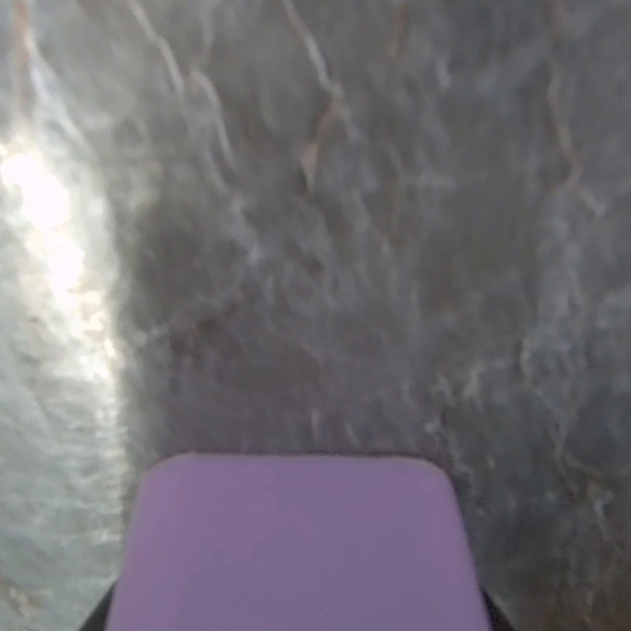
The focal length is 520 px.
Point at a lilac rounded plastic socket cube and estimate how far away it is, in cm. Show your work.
Location: (295, 571)
Endpoints: (110, 613), (485, 613)
Size in the image = 485 - 110 = 375 px
Real size ≈ 4.9 cm
Distance = focal length * real size / size in the image = 520 * 4.9 / 375 = 6.8 cm
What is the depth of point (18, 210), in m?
0.055
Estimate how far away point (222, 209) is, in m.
0.055
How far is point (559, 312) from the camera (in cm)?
6.3
